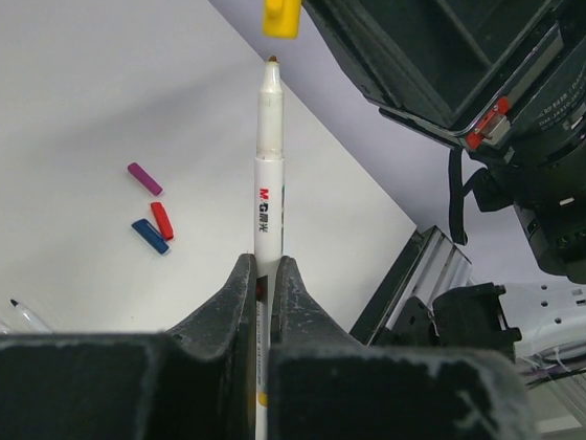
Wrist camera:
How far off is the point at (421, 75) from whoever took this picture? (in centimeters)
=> 13.2
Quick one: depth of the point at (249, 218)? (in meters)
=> 0.496
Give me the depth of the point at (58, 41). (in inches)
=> 18.6
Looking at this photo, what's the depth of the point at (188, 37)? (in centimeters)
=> 62.3
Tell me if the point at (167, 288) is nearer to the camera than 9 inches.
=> No
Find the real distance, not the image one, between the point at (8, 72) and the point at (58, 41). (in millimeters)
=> 84
